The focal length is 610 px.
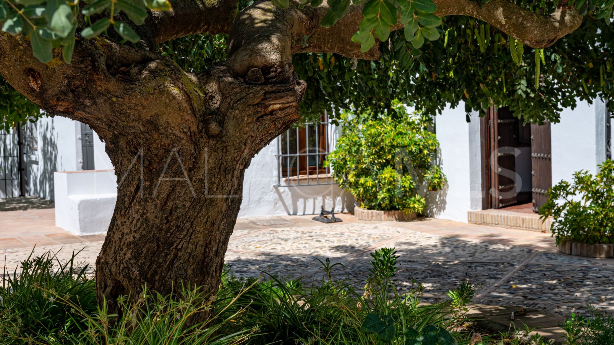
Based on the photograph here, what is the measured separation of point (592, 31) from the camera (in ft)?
15.7

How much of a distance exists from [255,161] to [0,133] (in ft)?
26.4

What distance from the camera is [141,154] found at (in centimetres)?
287

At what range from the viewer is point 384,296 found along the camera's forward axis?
11.5 feet

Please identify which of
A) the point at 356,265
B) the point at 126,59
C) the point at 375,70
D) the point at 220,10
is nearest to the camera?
the point at 126,59

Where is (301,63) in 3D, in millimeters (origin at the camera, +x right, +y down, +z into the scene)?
(-42, -860, 4784)

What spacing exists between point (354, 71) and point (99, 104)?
296cm

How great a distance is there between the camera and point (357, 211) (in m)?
11.0

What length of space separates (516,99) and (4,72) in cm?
447

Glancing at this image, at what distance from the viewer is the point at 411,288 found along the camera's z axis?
428cm

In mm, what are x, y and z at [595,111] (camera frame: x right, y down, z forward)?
(3893, -819, 8207)

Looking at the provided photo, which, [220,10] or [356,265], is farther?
[356,265]

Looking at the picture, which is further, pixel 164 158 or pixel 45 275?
pixel 45 275

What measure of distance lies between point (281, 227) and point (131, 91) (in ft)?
25.4

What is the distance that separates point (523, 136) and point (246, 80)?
931 centimetres

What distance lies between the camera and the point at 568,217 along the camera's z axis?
728cm

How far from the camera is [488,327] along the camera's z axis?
13.8 feet

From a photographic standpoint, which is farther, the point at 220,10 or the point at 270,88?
the point at 220,10

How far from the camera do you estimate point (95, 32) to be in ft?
4.33

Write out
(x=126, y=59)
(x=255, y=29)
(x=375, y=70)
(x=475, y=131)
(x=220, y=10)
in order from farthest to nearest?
(x=475, y=131), (x=375, y=70), (x=220, y=10), (x=255, y=29), (x=126, y=59)

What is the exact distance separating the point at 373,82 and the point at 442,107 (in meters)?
1.11

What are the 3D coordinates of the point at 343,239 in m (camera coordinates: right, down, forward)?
(0.53, 0.98, 8.84)

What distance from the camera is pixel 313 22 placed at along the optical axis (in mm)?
3470
